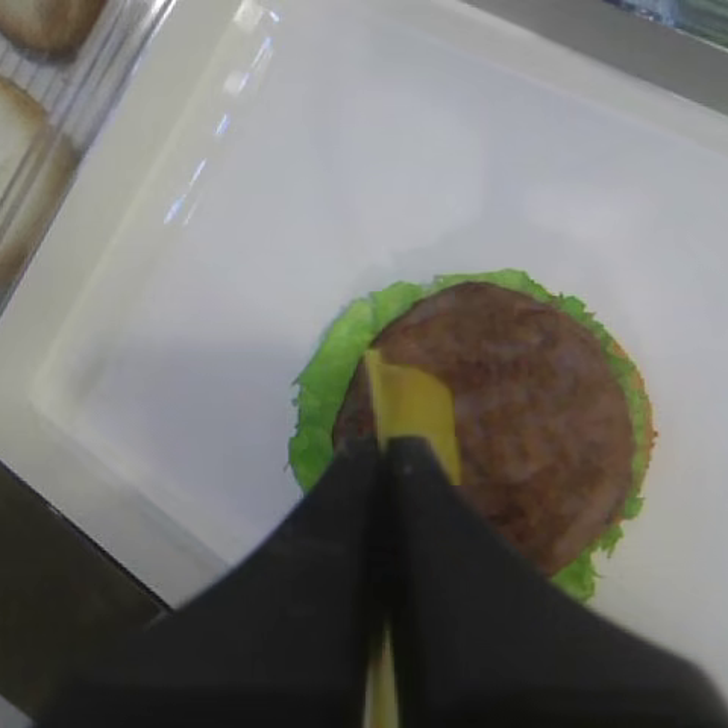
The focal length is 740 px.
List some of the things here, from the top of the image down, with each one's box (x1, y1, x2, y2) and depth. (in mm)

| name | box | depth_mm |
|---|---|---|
| green lettuce leaf | [290, 268, 654, 601] | 250 |
| brown burger patty | [332, 284, 635, 575] | 209 |

